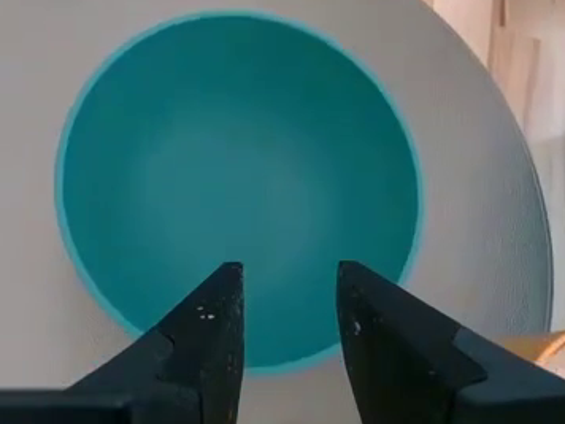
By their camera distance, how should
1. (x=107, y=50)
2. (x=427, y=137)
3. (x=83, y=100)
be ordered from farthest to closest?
(x=427, y=137) > (x=107, y=50) > (x=83, y=100)

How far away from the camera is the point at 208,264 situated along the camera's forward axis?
0.255 metres

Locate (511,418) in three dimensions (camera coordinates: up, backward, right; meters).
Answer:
(-0.020, -0.051, 0.022)

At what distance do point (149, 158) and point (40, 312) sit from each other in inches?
3.56

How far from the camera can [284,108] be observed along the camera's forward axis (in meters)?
0.265

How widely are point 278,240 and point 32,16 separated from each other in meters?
0.183

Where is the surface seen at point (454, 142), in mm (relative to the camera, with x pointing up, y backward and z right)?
(44, -326, 106)

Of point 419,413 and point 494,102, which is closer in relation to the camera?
point 419,413

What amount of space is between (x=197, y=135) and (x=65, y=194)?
0.277ft

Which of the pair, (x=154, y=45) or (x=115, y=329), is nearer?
(x=154, y=45)

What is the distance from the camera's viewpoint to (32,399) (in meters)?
0.034

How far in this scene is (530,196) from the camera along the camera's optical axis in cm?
33.2

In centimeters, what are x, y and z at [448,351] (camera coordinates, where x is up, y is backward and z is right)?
(-1.8, -6.9, 2.1)

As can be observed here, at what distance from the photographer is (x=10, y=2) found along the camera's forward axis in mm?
269

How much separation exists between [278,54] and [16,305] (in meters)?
0.172

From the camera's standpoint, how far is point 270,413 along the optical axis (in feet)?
0.852

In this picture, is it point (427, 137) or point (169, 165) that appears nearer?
point (169, 165)

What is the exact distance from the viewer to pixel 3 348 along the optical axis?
0.232 metres

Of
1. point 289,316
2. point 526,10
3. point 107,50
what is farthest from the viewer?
point 526,10

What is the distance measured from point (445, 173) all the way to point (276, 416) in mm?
171

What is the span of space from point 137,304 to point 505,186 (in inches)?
9.34

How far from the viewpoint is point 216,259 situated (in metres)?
0.257

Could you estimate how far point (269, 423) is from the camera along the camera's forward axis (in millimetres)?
259
